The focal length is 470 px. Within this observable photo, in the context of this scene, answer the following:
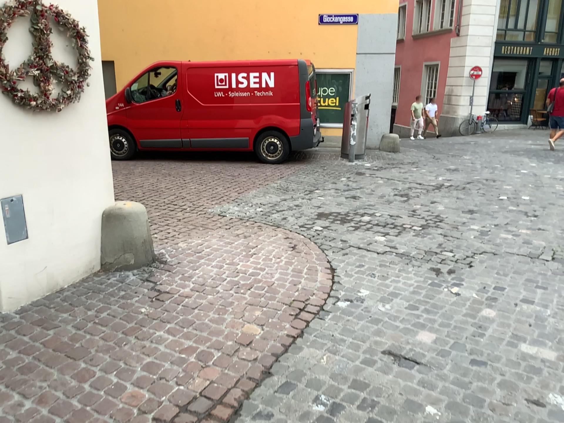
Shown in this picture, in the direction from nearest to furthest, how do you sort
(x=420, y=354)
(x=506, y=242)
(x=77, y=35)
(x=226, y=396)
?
(x=226, y=396), (x=420, y=354), (x=77, y=35), (x=506, y=242)

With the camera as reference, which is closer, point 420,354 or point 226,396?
point 226,396

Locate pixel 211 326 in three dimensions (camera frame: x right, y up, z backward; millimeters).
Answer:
(-406, -705, -2881)

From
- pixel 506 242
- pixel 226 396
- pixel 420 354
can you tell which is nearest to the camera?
pixel 226 396

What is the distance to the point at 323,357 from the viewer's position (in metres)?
2.58

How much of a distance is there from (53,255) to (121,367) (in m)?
1.18

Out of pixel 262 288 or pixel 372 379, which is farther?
pixel 262 288

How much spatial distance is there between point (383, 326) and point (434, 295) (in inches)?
24.1

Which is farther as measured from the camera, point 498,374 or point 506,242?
point 506,242

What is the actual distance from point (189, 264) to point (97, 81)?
5.05ft

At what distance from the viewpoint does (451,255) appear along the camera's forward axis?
4.07m

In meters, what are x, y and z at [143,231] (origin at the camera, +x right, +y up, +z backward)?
(-1.06, -0.15, -3.67)

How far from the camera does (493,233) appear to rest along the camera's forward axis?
183 inches

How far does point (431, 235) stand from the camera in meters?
4.62

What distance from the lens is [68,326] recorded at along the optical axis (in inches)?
112

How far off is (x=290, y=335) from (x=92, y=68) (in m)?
2.29

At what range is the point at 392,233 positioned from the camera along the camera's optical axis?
4.69m

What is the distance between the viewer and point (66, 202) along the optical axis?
10.7 feet

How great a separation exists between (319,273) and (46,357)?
6.57 feet

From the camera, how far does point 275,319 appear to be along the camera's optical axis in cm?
298

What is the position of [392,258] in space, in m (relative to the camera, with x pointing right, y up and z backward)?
(0.99, -0.40, -4.04)

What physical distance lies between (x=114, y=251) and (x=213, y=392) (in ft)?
5.65

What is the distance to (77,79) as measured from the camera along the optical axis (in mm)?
3195
